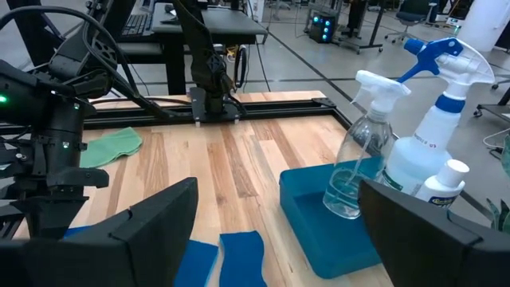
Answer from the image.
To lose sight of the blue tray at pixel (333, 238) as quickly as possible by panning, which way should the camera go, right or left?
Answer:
left
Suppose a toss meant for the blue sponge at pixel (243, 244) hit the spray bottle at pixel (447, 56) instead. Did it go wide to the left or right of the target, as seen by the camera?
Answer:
right
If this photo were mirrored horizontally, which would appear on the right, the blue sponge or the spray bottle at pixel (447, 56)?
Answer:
the blue sponge
